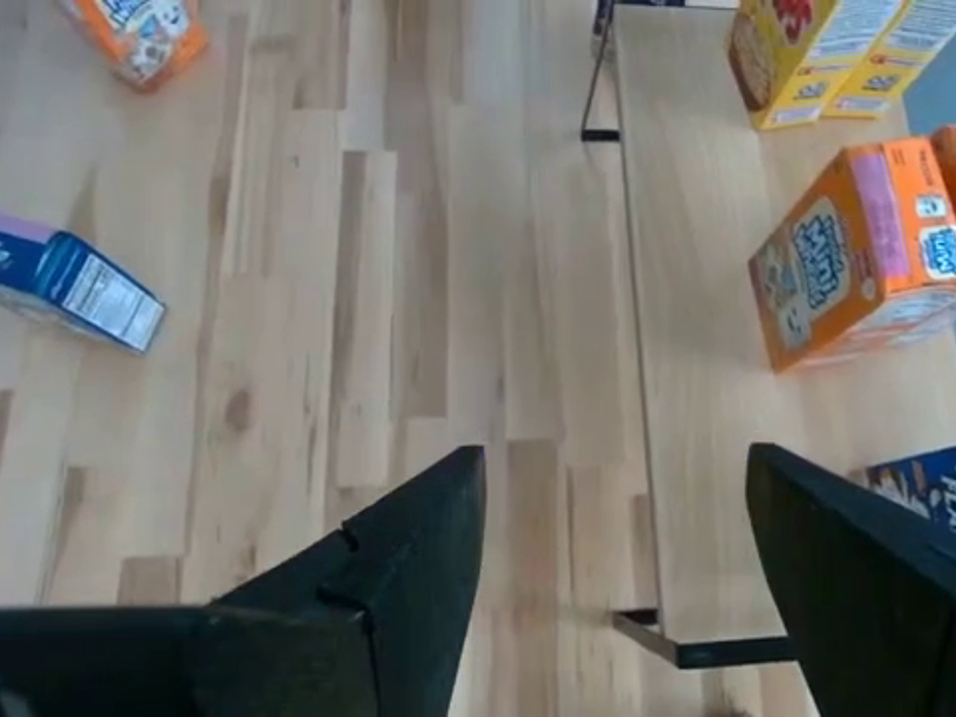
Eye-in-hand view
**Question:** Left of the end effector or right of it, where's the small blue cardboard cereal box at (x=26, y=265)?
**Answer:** left

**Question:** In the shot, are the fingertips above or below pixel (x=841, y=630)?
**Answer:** above

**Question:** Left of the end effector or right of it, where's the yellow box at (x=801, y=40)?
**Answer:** right

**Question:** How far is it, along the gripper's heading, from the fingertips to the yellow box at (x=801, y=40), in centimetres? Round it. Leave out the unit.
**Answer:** 29

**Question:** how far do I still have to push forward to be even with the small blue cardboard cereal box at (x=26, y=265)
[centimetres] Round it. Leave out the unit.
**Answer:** 26

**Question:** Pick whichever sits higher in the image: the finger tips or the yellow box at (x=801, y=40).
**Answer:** the yellow box at (x=801, y=40)

